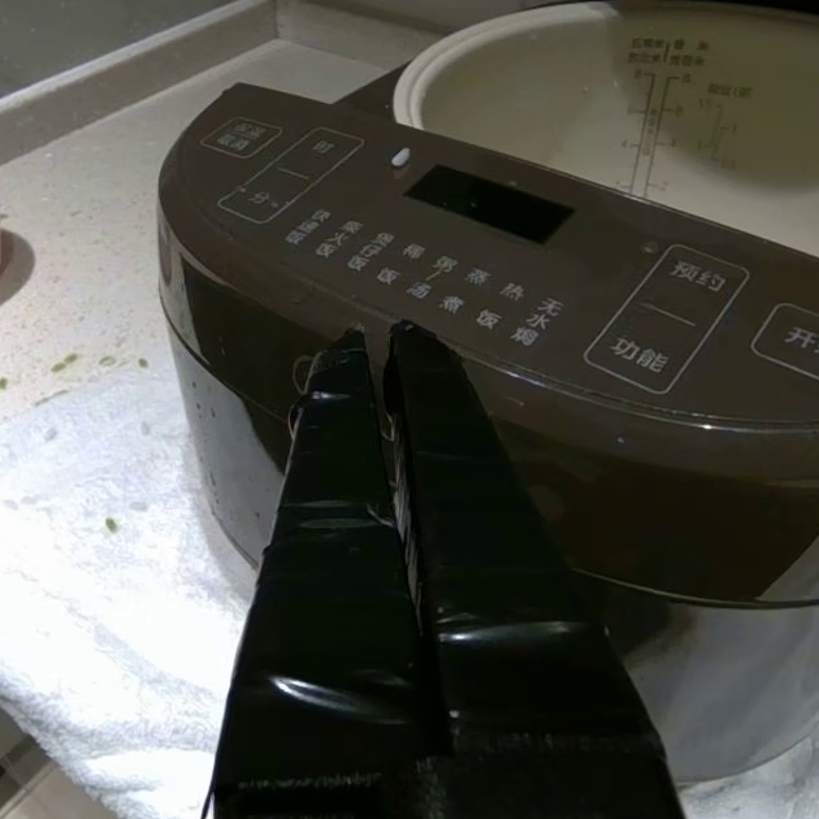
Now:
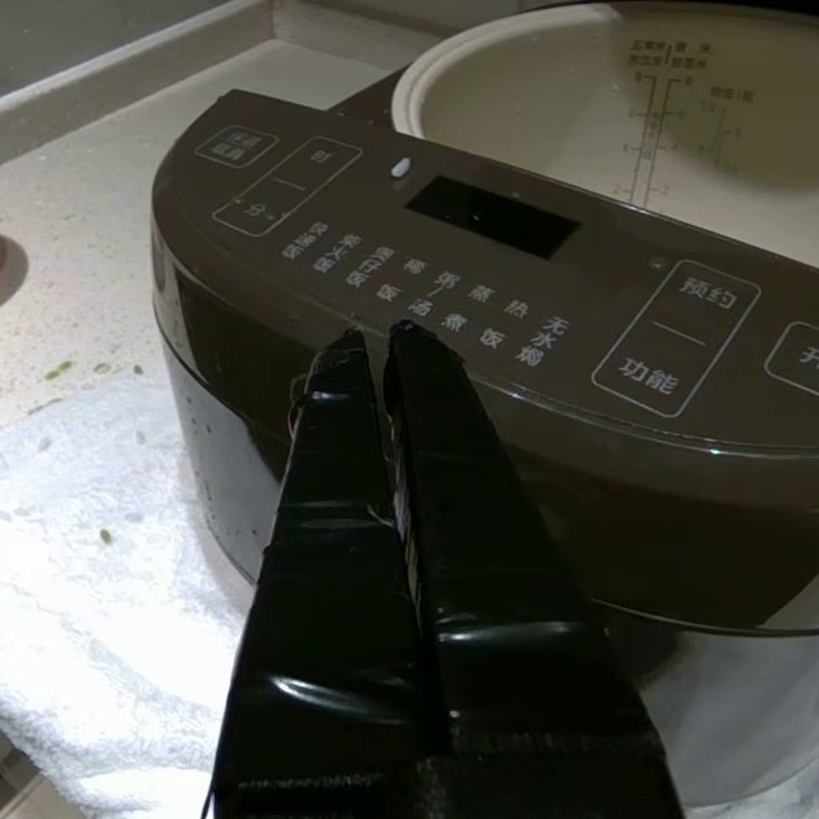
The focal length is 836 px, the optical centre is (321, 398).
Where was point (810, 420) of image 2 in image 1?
[795, 396]
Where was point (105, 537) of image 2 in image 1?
[111, 525]
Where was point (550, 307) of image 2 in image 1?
[544, 289]
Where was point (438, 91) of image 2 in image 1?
[439, 87]
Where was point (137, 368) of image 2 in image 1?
[141, 361]
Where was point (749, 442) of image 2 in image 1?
[735, 417]
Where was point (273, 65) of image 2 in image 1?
[277, 64]
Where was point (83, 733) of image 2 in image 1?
[89, 715]
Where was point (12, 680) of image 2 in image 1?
[19, 663]
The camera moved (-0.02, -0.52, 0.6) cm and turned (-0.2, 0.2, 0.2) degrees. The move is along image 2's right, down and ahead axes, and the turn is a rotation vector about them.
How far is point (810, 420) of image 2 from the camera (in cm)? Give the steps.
In image 1: (795, 396)
Lens distortion: small
Corrected for the turn = (795, 396) rotated by (0.2, -0.2, -0.2) degrees = (791, 391)
Parallax in y = 391 − 420 = -29 px
Pixels from centre = 391 − 398 = -7 px
Depth = (focal length × move down − pixels from centre × move ahead) ÷ parallax = (836 × (-0.52) − (-7) × 0.6) ÷ (-29) = (-434.72 − (-4.2)) ÷ (-29) = -430.52 ÷ (-29) = 14.8 cm
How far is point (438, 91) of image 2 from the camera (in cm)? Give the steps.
In image 1: (439, 87)
Lens distortion: small
Corrected for the turn = (439, 87) rotated by (0.2, -0.2, -0.2) degrees = (435, 83)
Parallax in y = 83 − 91 = -8 px, too small to triangulate
Depth ≈ 34.7 cm
